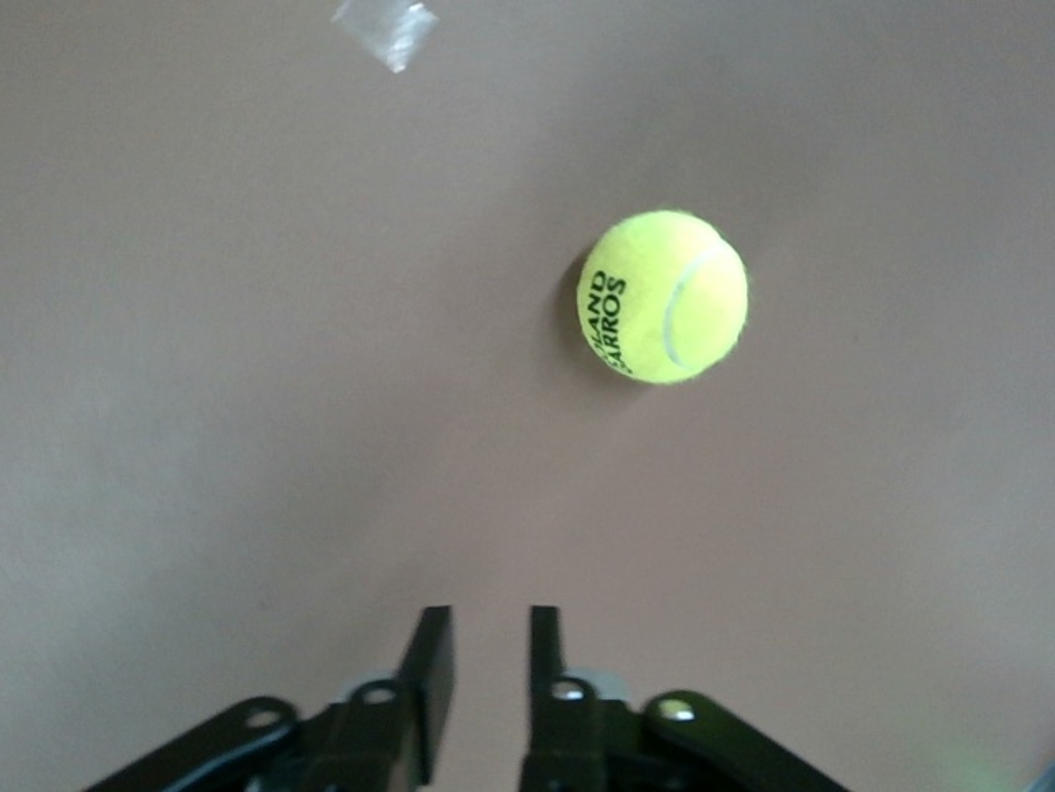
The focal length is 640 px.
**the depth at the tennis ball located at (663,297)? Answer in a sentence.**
In camera coordinates, the tennis ball located at (663,297) has a depth of 23.2 cm.

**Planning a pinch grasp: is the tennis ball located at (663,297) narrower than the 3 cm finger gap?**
Nope.

